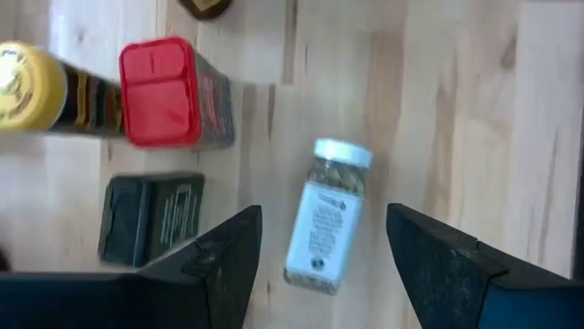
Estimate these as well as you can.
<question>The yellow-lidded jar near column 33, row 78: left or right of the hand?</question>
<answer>Left.</answer>
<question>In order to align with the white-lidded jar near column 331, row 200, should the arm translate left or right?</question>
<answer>Right.</answer>
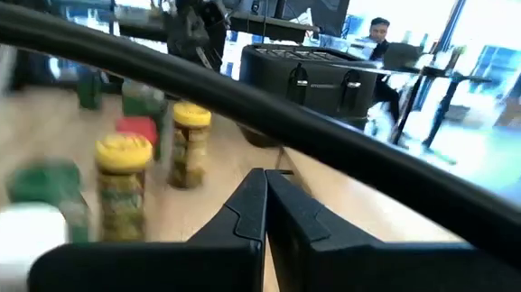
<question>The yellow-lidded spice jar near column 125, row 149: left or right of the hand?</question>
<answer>Left.</answer>
